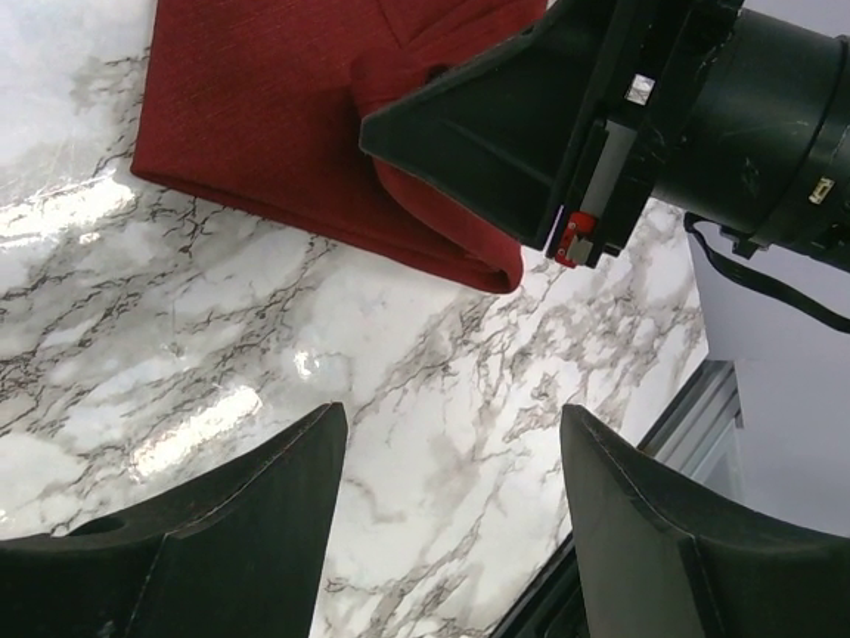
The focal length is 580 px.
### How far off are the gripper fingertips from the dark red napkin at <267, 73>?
20.2 centimetres

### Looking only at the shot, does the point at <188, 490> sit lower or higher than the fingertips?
lower

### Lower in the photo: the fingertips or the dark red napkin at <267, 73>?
the fingertips

